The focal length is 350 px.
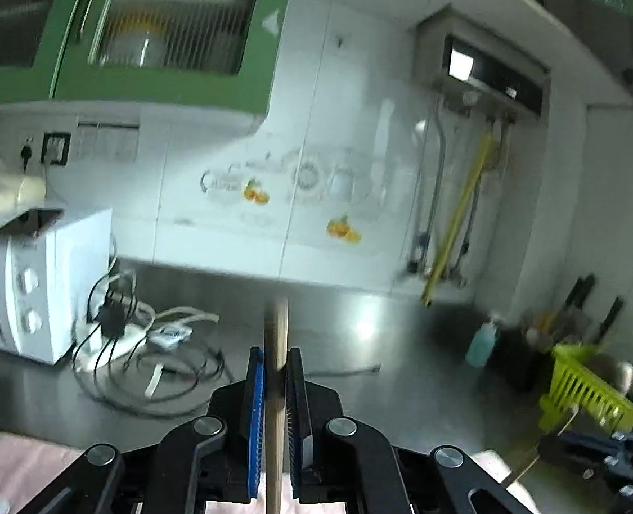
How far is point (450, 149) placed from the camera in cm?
91.0

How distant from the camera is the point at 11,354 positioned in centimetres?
44.2

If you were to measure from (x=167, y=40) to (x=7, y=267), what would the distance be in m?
0.514

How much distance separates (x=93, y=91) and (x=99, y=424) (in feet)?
1.695

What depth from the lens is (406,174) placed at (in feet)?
2.972

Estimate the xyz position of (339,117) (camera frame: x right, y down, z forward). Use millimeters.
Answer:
(63, -351, 828)

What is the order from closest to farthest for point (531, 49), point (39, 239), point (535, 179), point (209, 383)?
point (39, 239)
point (209, 383)
point (531, 49)
point (535, 179)

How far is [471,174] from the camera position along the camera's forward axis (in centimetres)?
89.8

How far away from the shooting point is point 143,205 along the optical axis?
0.771 meters

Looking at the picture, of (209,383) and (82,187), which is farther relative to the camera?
(82,187)

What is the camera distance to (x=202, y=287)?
841 millimetres

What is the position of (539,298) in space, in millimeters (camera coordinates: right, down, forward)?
(716, 121, 934)

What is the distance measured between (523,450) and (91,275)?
956mm

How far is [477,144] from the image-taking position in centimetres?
92.5

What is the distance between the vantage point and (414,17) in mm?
725

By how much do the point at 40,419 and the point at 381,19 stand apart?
3.775ft

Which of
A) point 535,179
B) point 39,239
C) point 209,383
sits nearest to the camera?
point 39,239

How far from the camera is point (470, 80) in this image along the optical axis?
0.685 metres

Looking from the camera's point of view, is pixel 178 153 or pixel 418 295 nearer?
pixel 178 153

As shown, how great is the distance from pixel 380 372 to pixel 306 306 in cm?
26.8

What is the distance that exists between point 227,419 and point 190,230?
2.622 ft

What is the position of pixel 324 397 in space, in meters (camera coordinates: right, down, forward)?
(0.003, 0.039, 0.091)

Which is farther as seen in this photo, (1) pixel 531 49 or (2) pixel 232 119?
(1) pixel 531 49
